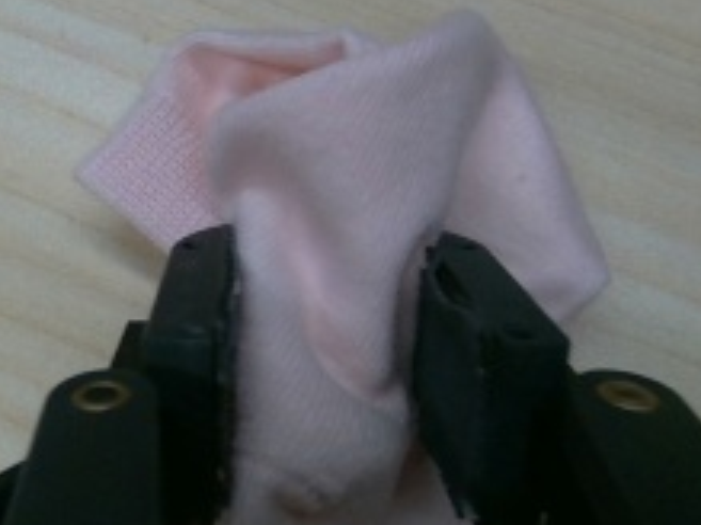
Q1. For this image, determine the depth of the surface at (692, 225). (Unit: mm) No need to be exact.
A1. ~130 mm

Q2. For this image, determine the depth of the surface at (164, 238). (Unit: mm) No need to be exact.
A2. ~98 mm

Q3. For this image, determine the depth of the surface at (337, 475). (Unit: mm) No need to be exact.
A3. ~84 mm

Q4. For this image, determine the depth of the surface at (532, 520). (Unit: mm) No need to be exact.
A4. ~80 mm

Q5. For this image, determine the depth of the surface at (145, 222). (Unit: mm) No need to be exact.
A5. ~98 mm

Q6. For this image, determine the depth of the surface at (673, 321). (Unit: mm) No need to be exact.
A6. ~125 mm

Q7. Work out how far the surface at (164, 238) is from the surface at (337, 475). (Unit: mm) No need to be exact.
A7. ~41 mm

